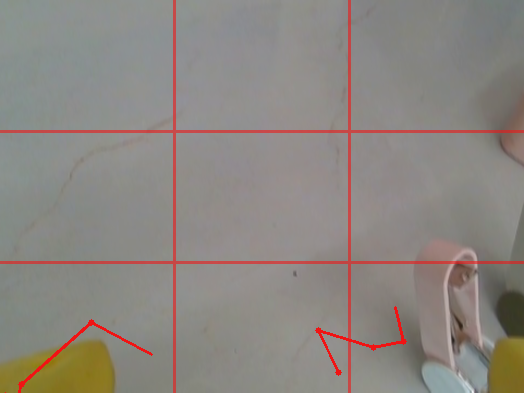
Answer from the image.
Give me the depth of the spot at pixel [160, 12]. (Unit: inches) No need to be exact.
Approx. 14 inches.
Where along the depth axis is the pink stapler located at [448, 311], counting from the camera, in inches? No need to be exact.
Approx. 6 inches.
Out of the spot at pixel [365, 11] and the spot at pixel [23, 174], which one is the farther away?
The spot at pixel [365, 11].
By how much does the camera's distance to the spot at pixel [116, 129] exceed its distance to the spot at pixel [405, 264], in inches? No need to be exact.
Approx. 2 inches.
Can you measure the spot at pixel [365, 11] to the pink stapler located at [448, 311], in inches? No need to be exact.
Approx. 13 inches.
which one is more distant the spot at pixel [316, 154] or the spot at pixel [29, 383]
The spot at pixel [316, 154].
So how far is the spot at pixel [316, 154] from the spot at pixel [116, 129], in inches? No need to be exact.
Approx. 5 inches.
